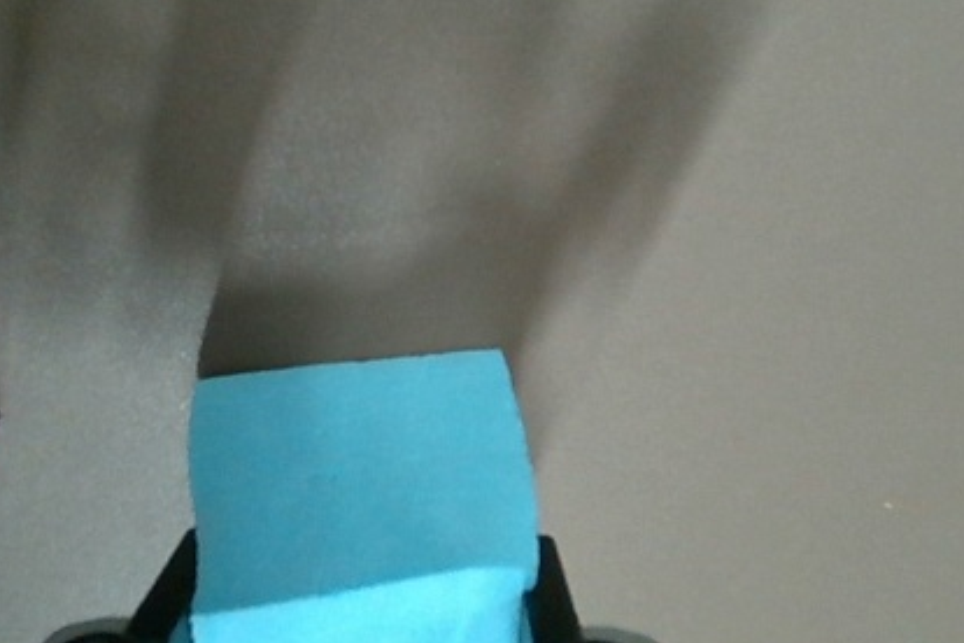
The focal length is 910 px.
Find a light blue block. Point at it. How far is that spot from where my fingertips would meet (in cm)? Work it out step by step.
Where the fingertips would meet: pixel (369, 610), depth ≈ 16.4 cm
Light blue block: pixel (359, 490), depth ≈ 14.8 cm
Ahead = object depth − fingertip depth = 14.8 − 16.4 = -1.6 cm
Right of the fingertips ≈ -0.1 cm
Down from the fingertips ≈ -2.6 cm
Total distance = √(ahead² + right² + down²) = √((-1.6)² + (-0.1)² + (-2.6)²) = 3.1 cm
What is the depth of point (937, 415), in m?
0.203
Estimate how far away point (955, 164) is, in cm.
17.3
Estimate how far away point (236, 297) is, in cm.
17.1
